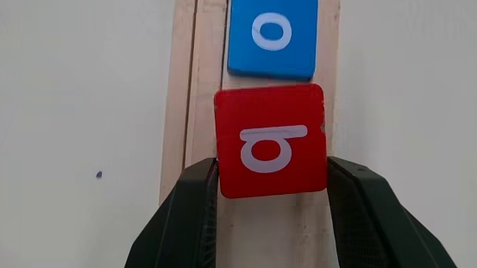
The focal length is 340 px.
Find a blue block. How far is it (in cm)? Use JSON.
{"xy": [273, 21], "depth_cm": 11.5}
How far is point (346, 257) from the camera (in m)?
0.084
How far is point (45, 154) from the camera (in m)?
0.131
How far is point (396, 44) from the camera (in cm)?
14.1
